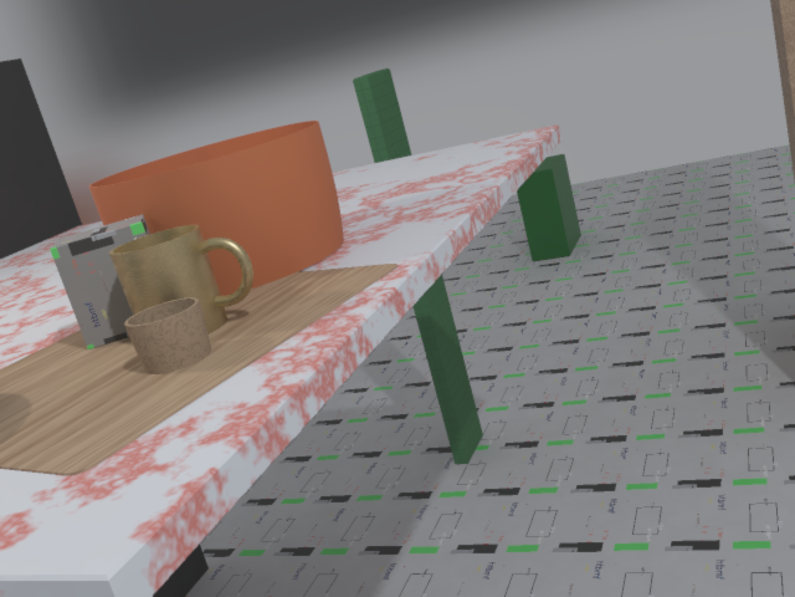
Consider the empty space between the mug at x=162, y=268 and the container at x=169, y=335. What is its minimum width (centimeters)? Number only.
1.3
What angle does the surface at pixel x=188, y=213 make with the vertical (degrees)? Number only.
2
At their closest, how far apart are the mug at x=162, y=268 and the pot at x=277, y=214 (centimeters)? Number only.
5.0
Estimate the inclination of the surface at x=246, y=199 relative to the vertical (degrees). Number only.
1
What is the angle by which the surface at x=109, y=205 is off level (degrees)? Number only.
89
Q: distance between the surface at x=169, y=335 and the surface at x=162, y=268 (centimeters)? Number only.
8.2
